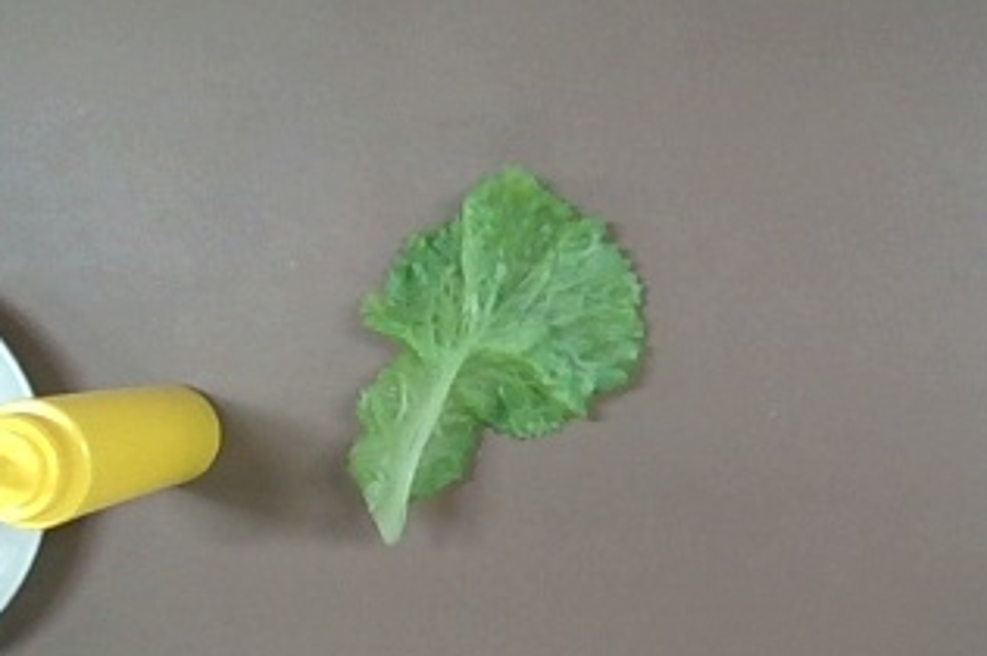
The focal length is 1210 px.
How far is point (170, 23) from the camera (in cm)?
56.2
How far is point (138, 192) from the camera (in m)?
0.568
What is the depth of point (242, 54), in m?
0.562
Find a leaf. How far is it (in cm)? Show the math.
Location: (513, 304)
Edges: (356, 416), (613, 244)
Size in pixels = sqrt((613 - 356)^2 + (416 - 244)^2) = 309 px
Physical size ≈ 14.3 cm
Depth = focal length * physical size / size in pixels = 1210 * 14.3 / 309 = 56.0 cm
